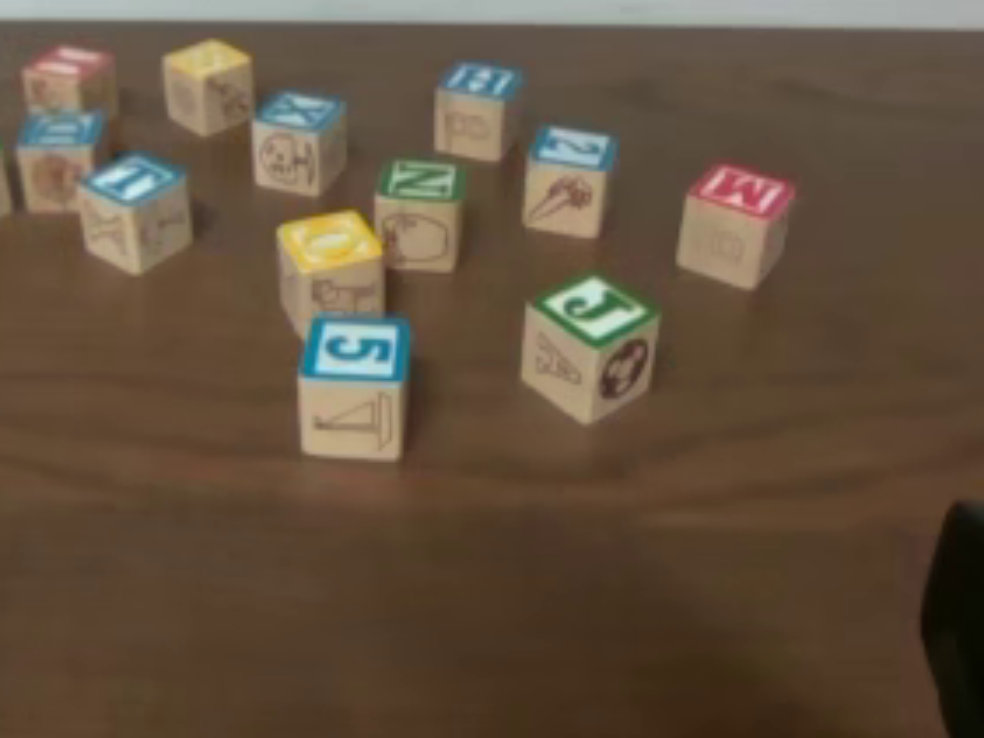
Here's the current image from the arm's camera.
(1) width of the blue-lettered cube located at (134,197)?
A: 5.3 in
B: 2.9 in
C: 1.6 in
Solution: C
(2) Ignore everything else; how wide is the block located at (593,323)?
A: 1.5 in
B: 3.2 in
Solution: A
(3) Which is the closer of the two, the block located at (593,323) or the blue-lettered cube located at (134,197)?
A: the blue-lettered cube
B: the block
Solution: B
